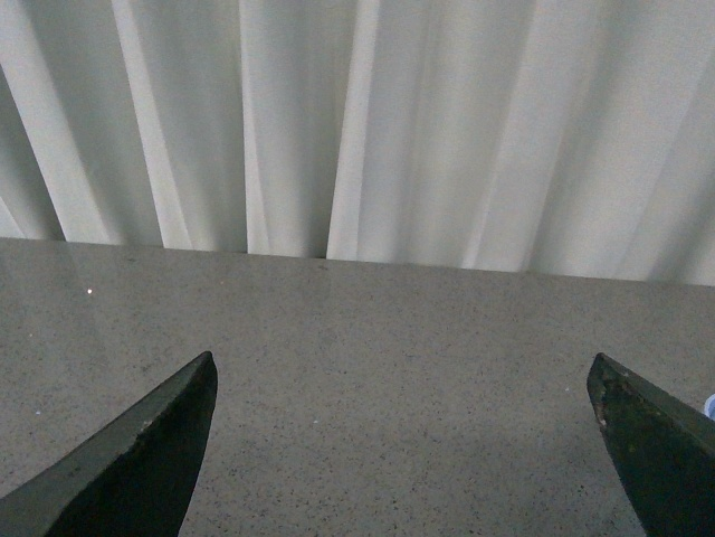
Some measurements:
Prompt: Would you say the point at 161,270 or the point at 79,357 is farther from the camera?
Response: the point at 161,270

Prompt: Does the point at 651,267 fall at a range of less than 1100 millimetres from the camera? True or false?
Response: true

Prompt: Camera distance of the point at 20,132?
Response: 615 millimetres

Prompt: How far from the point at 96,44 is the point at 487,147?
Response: 501 millimetres

